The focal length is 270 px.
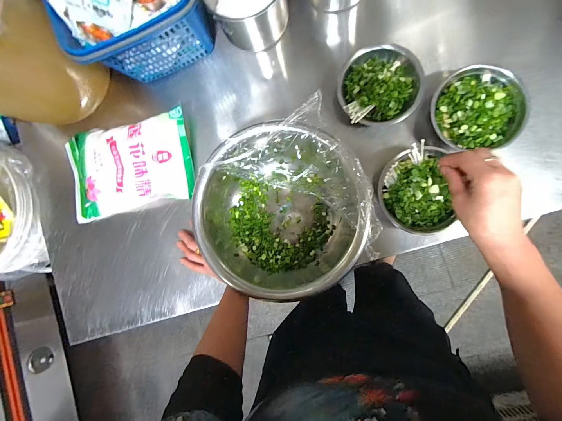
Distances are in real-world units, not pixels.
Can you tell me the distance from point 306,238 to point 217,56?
427mm

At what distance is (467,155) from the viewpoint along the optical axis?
0.329m

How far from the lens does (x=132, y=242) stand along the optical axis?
0.585 meters

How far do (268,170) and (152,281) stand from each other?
0.342 m

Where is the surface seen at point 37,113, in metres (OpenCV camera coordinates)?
(-0.501, -0.200, 0.559)

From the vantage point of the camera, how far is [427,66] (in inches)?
38.52

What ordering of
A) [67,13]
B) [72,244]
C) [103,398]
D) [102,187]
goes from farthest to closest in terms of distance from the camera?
[103,398]
[72,244]
[102,187]
[67,13]

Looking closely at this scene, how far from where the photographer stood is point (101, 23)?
1.374ft

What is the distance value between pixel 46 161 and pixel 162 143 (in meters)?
0.310

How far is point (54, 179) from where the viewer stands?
24.61 inches

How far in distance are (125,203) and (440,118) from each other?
0.618 meters

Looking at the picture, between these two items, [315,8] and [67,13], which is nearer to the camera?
[67,13]

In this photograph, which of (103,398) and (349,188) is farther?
(103,398)

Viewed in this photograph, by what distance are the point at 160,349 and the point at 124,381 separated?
20.2cm

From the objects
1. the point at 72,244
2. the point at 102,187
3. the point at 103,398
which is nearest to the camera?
the point at 102,187

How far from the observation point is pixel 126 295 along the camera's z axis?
58.4cm

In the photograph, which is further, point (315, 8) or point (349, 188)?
point (315, 8)

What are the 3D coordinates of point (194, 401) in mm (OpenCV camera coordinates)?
(-97, 214, 304)

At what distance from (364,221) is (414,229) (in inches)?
5.24

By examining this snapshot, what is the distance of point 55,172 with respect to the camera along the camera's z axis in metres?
0.625

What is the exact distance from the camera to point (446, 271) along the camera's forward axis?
120.7 cm

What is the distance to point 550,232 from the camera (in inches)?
46.05

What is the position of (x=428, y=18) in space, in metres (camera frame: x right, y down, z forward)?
(0.470, -0.614, 0.866)
